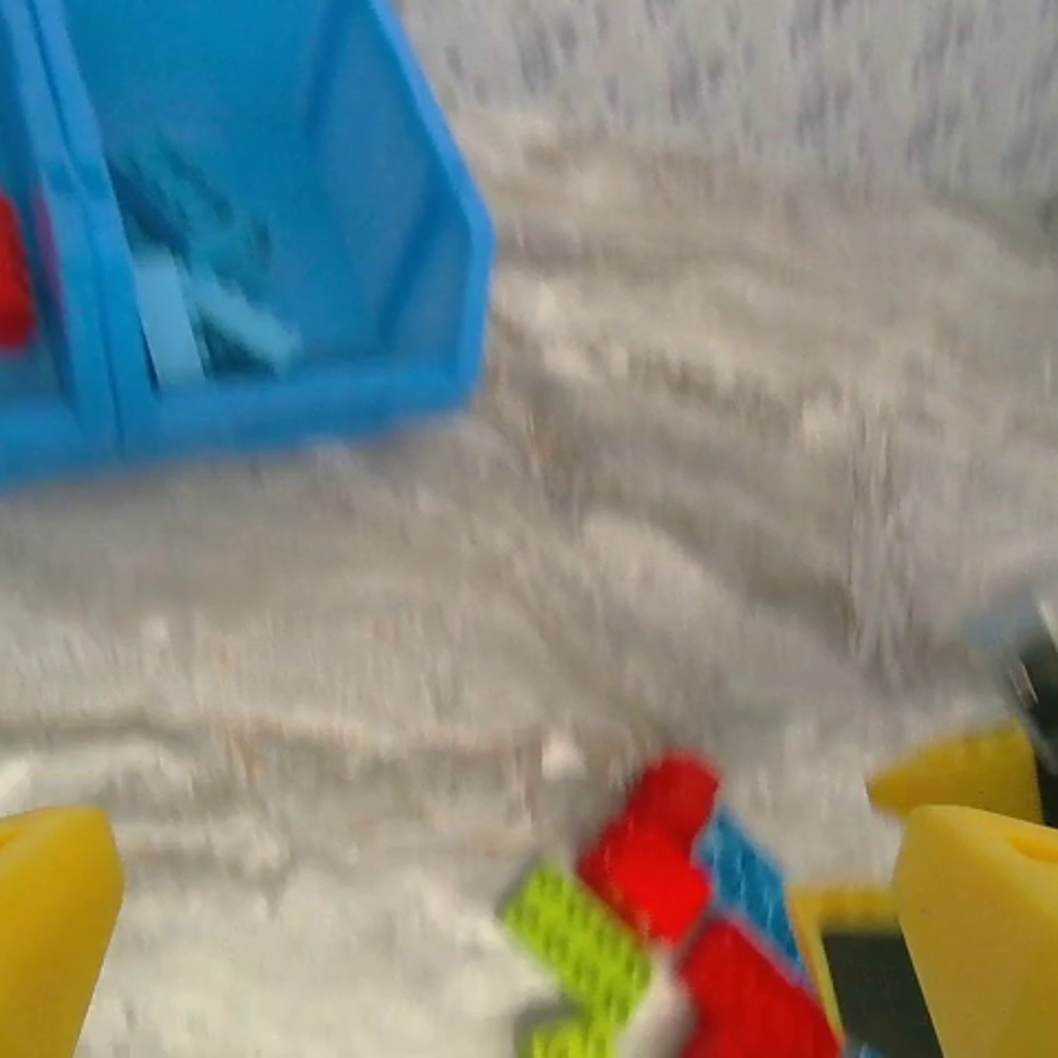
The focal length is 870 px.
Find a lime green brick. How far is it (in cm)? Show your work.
Pixel: (554, 915)
Endpoints: (522, 887), (639, 1003)
Span in pixels = √((639 − 522)² + (1003 − 887)²) = 165 px
True span ≈ 6.4 cm
Distance from the camera = focal length × true span ÷ span in pixels = 870 × 6.4 ÷ 165 = 33.7 cm
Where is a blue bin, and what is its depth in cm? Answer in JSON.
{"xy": [298, 100], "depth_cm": 47.3}
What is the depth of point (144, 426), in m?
0.325
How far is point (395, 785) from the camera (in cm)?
35.2
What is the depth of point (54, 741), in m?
0.316
